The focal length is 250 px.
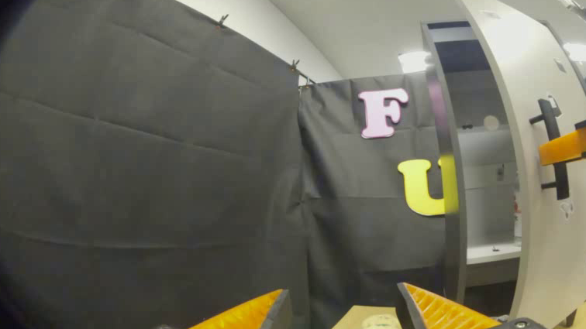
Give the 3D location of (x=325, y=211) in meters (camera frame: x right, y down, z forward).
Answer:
(0.151, 0.261, 1.170)

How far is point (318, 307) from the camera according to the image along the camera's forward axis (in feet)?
3.618

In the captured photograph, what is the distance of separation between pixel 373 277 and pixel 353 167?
2.037 ft

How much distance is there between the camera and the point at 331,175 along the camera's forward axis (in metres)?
1.219

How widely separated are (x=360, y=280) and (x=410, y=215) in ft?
1.420

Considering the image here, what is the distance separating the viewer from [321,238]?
1.158 meters

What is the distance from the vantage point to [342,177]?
1.194 metres

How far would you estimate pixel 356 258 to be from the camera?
42.08 inches

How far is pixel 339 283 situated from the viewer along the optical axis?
1.077m

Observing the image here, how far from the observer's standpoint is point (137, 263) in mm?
562

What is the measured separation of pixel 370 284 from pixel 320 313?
35.0cm

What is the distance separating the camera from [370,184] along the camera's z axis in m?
1.134

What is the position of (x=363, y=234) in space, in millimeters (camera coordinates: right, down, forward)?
(317, 377, 1077)

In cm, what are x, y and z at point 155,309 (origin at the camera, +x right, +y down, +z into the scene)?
(-44.7, 49.5, 54.5)

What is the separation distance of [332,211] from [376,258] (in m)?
0.335

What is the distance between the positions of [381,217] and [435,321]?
1054mm

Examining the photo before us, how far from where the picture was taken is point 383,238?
1032 millimetres
